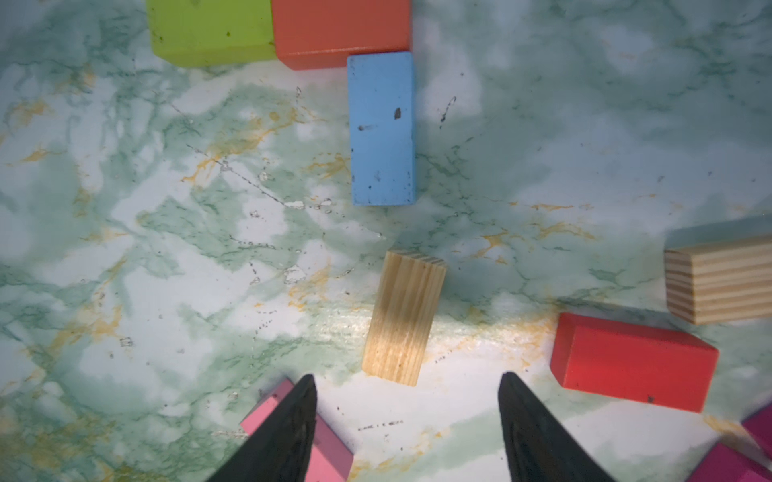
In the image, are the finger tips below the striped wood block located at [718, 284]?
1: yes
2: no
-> 1
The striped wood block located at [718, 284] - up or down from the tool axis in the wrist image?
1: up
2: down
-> 1
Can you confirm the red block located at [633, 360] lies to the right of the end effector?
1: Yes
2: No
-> 1
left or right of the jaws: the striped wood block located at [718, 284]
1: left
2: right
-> 2
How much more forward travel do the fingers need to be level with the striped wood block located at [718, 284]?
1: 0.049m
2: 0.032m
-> 2
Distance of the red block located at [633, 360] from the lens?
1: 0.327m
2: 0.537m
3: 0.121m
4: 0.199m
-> 3
